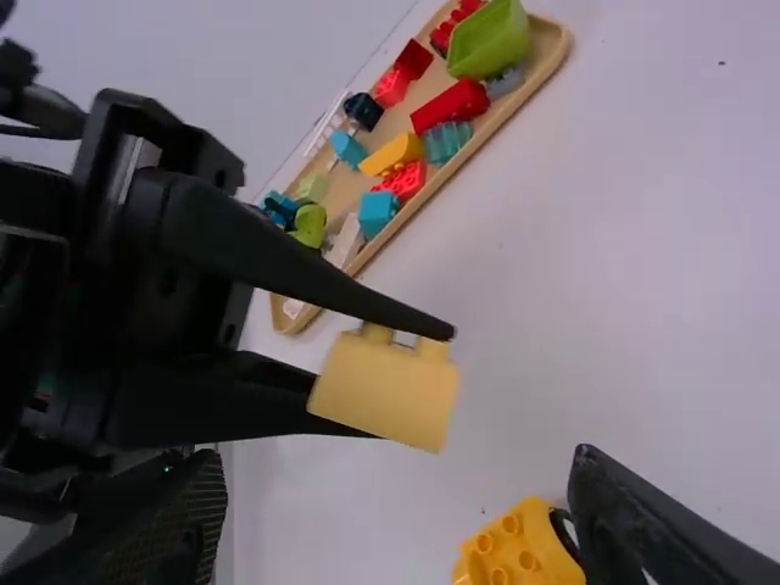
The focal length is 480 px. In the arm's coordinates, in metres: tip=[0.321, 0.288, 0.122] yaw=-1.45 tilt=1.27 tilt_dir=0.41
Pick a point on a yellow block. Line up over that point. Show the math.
Yellow block: pixel (385, 389)
Going straight down, the gripper lands at: (672, 580)
Error right in the image ≈ -0.006 m
Error up in the image ≈ 0.023 m
Image right, in the arm's axes = (cos(yaw), sin(yaw)) = (cos(-1.45), sin(-1.45)) = (0.121, -0.993)
Image up, in the arm's axes = (-sin(yaw), cos(yaw)) = (0.993, 0.121)
Move = error right · image right + error up · image up = -0.006 · (0.121, -0.993) + 0.023 · (0.993, 0.121) = (0.022, 0.009) m
Target = tip + move = (0.321, 0.288) + (0.022, 0.009) = (0.343, 0.297) m
Distance to move = √(0.022² + 0.009²) = 0.024 m
Lined up before the move (within 0.02 m)? 0.024 ≥ 0.02, so no
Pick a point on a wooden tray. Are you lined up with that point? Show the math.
Wooden tray: pixel (551, 39)
Going straight down, the gripper lands at: (672, 580)
Error right in the image ≈ 0.052 m, ignoring height (the point only appears left of the landing spot because of the viewpoint)
Error up in the image ≈ 0.384 m
Image right, in the arm's axes = (cos(yaw), sin(yaw)) = (cos(-1.45), sin(-1.45)) = (0.121, -0.993)
Image up, in the arm's axes = (-sin(yaw), cos(yaw)) = (0.993, 0.121)
Move = error right · image right + error up · image up = 0.052 · (0.121, -0.993) + 0.384 · (0.993, 0.121) = (0.388, -0.005) m
Target = tip + move = (0.321, 0.288) + (0.388, -0.005) = (0.709, 0.283) m
Distance to move = √(0.388² + (-0.005)²) = 0.388 m
Lined up (within 0.02 m)? 0.388 ≥ 0.02, so no
